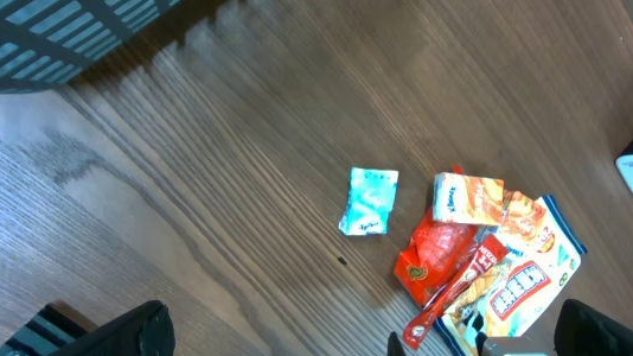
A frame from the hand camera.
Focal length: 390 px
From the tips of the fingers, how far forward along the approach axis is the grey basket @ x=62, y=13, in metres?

0.151 m.

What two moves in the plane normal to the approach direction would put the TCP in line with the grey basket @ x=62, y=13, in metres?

0.160 m left; 0.065 m up.

